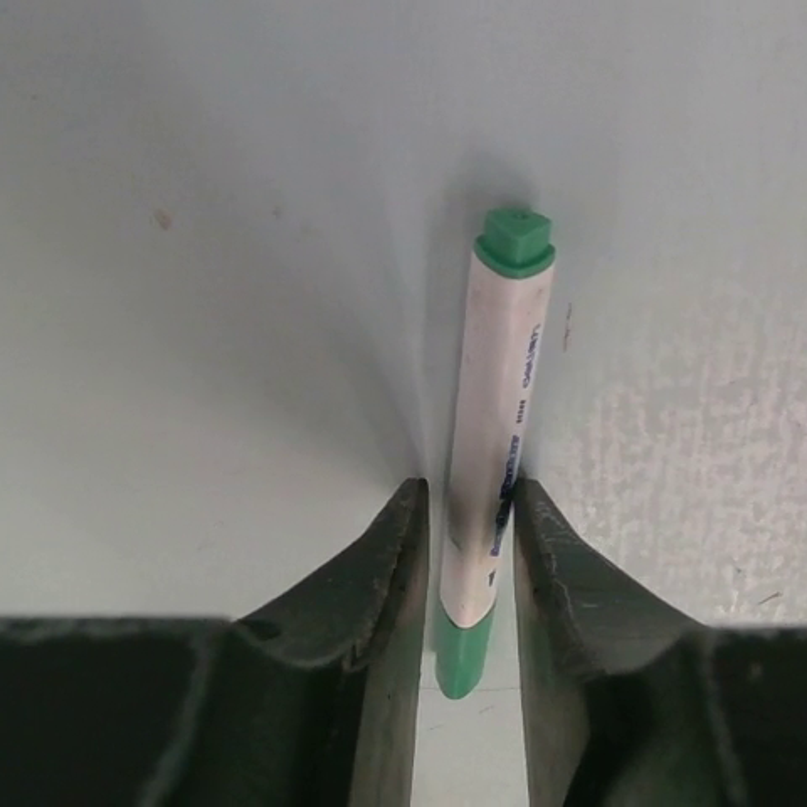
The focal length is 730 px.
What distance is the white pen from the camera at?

about 0.129 meters

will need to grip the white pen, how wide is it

about 0.013 meters

